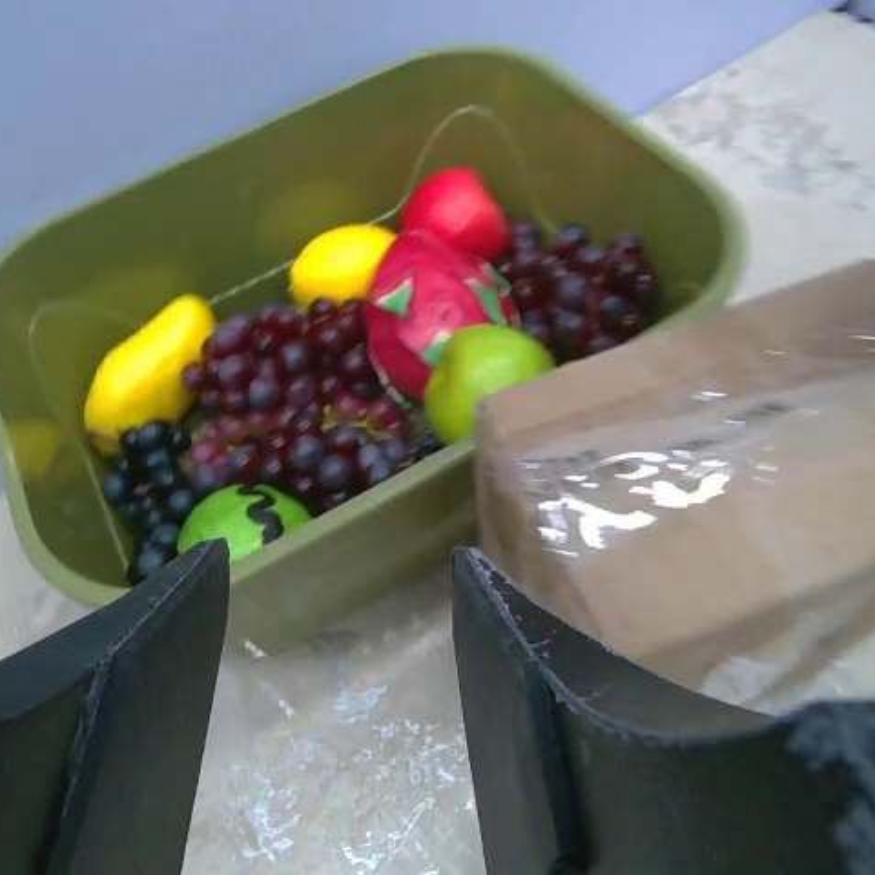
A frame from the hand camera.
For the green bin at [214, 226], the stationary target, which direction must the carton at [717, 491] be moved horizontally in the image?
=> left
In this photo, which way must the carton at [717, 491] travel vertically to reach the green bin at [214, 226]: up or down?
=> up
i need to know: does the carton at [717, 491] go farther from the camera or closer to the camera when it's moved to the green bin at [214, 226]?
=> farther
